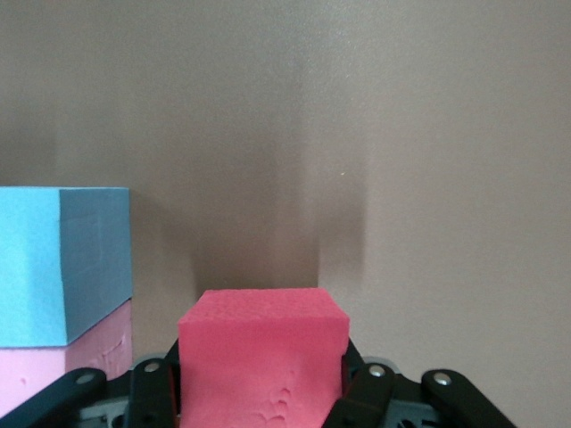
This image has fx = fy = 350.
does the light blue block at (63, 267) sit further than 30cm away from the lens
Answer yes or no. No
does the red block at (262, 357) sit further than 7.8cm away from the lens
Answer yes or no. Yes
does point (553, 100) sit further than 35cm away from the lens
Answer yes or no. No
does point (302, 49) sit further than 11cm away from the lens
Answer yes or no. Yes
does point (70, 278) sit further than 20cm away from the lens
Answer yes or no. No
